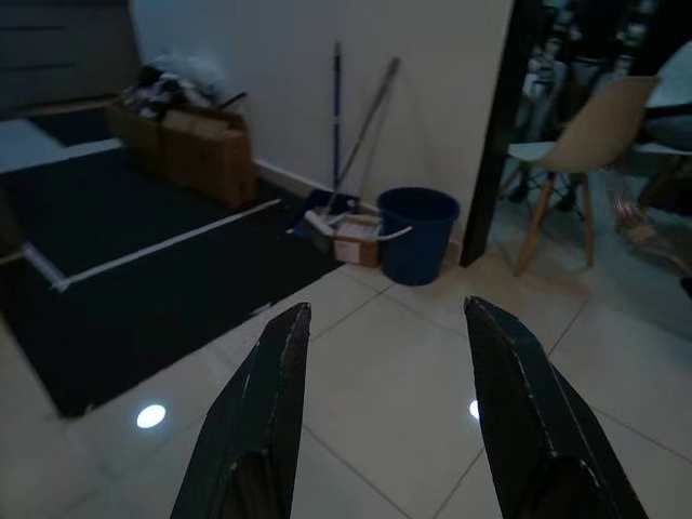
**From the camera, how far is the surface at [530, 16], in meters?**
approx. 1.241 meters

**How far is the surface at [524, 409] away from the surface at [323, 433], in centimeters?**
approx. 101.8 centimeters

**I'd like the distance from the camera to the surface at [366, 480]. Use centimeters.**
approx. 93.8 centimeters

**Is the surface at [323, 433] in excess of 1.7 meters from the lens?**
no

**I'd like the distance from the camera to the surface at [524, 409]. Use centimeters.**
approx. 7.6 centimeters

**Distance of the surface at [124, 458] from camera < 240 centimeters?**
yes

